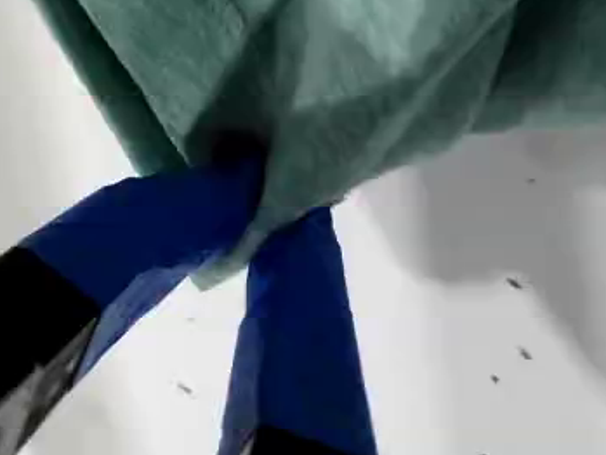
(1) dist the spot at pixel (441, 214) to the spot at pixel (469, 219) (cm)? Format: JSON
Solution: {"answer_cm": 0.7}
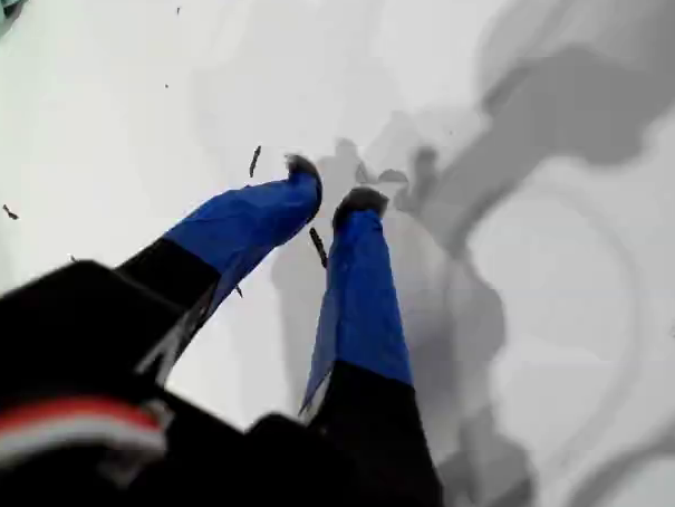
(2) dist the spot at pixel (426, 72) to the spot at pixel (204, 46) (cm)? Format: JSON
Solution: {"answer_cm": 8.9}
